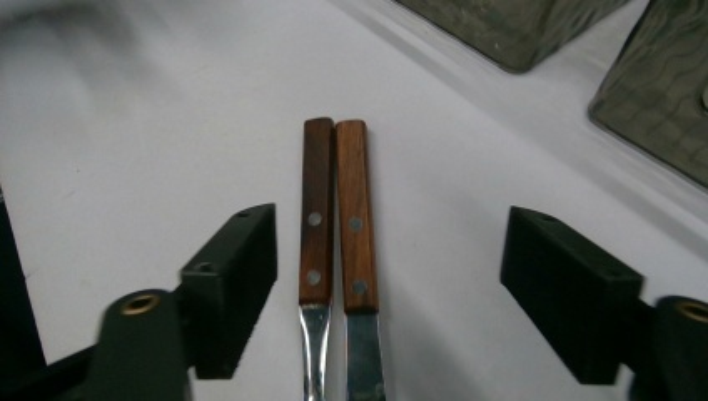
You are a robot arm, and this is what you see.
Tell me if point <246, 134> is farther away than point <439, 233>. Yes or no?
Yes.
Guess how far point <588, 323> is from the lens.
6.8 cm.
Estimate how far from the lens point <625, 35> is.
20.8 cm.
